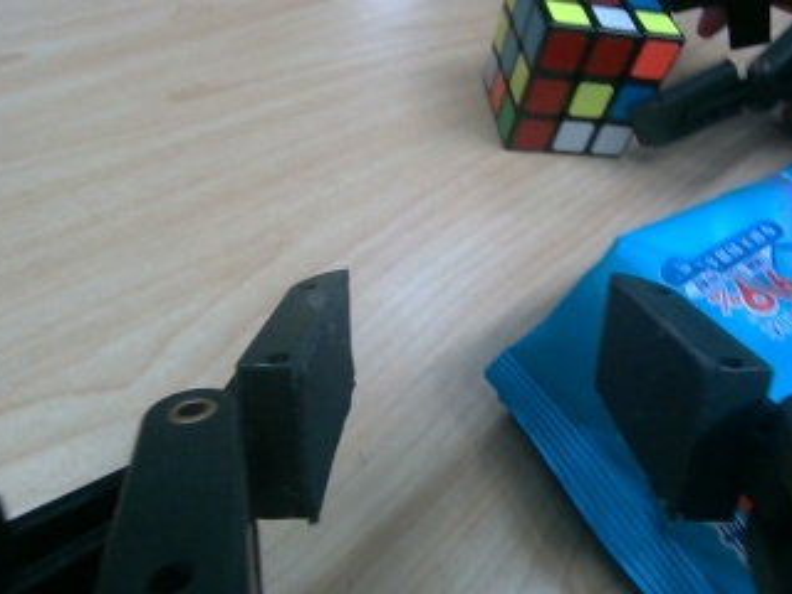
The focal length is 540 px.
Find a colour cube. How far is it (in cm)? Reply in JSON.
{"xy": [582, 55], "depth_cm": 19.9}
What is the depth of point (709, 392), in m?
0.07
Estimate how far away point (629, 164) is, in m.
0.24
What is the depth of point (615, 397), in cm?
9.1
